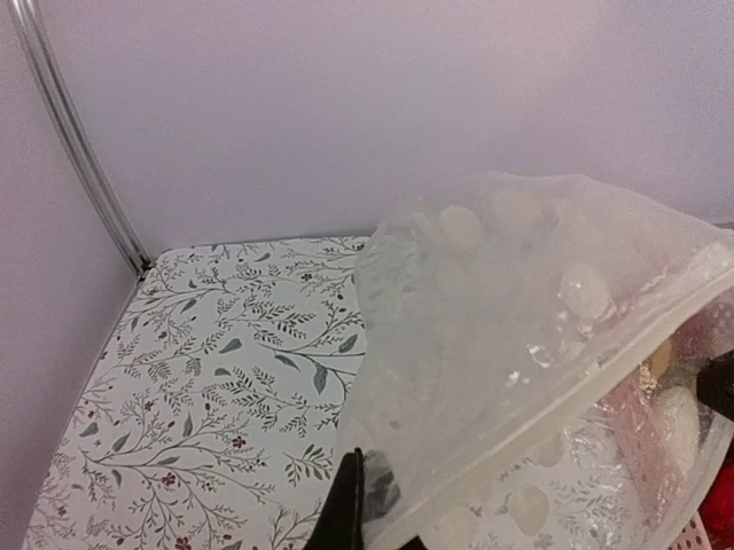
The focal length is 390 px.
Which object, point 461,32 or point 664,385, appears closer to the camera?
point 664,385

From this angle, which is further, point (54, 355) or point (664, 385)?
point (54, 355)

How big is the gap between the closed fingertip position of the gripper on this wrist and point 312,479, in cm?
28.3

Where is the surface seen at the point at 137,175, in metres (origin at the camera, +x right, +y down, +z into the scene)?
(-0.362, -0.151, 0.544)

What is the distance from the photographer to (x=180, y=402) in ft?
1.347

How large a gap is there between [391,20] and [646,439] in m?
0.509

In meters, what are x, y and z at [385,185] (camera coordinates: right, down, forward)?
(0.032, -0.120, 0.544)

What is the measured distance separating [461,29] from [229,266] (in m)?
0.467

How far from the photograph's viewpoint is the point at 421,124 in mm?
478

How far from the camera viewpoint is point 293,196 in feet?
1.852

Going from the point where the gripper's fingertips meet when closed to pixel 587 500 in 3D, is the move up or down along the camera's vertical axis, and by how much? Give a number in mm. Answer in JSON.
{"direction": "down", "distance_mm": 154}

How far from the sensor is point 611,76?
1.302ft

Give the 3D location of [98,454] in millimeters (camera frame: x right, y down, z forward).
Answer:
(-319, 222, 361)

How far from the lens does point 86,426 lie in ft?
1.279

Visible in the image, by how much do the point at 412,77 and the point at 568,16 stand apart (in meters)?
0.214

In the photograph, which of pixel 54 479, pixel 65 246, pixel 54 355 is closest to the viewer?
pixel 54 479

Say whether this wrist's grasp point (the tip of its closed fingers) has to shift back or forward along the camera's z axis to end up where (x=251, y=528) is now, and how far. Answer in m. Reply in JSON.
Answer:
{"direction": "forward", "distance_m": 0.205}

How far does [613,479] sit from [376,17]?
1.775 feet

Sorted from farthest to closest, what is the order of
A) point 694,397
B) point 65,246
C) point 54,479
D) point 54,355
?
1. point 65,246
2. point 54,355
3. point 54,479
4. point 694,397

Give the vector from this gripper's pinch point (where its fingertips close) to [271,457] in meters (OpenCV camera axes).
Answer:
(-0.092, 0.136, 0.259)

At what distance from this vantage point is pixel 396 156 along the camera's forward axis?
512 mm

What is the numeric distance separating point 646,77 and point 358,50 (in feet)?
1.275

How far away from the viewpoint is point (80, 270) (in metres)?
0.514

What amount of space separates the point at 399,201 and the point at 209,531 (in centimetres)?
48.2

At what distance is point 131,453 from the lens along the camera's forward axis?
0.362 m

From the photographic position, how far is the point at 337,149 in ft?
1.676
